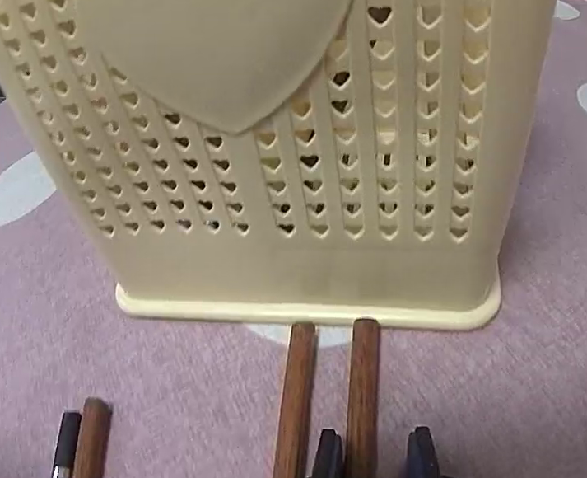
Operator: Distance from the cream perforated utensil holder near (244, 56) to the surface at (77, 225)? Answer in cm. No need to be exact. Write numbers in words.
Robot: sixteen centimetres
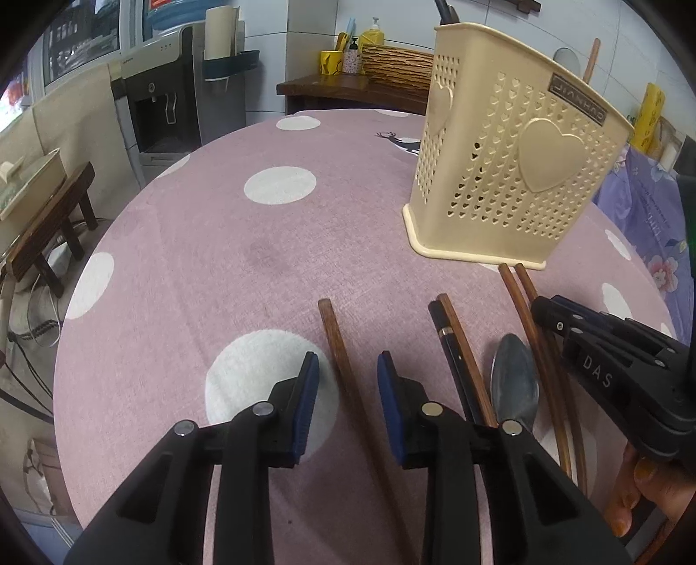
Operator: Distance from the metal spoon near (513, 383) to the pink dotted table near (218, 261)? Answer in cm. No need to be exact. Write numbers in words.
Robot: twenty centimetres
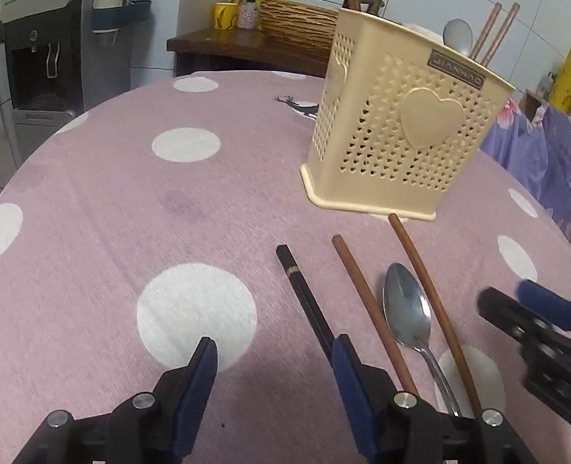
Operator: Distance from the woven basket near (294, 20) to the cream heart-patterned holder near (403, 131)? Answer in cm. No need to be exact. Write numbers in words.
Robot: sixty-eight centimetres
